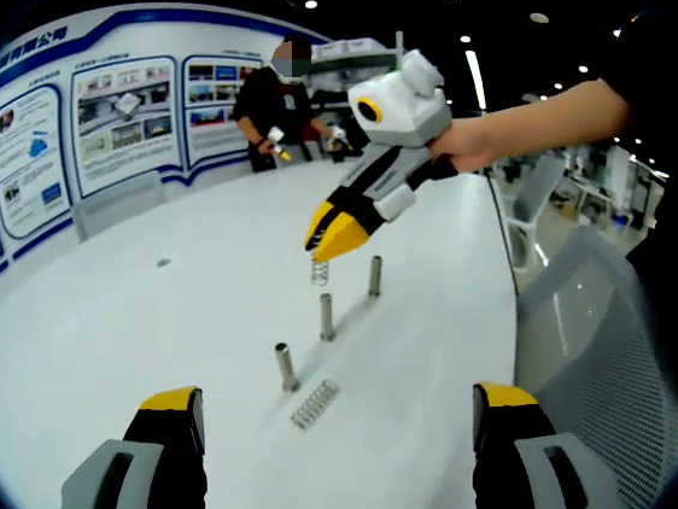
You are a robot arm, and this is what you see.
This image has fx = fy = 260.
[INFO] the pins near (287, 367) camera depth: 19.8 cm
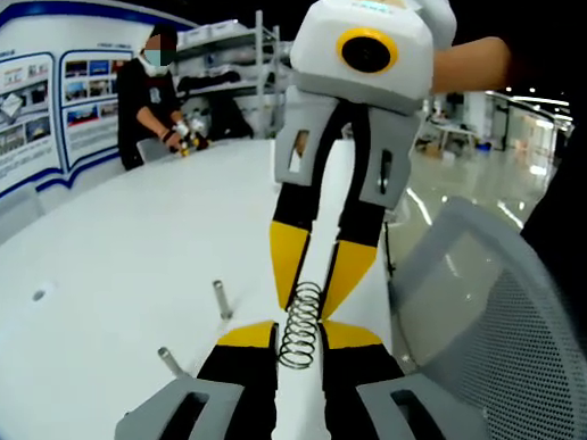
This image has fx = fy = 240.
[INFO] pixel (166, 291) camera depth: 32.4 cm
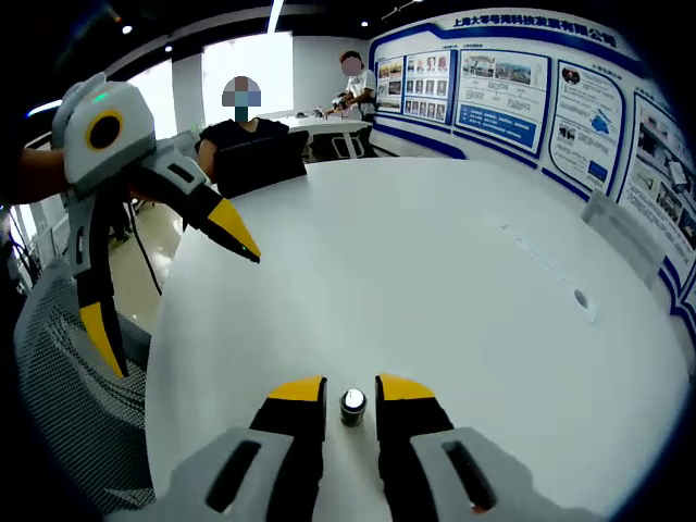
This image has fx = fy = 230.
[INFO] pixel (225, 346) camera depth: 19.2 cm
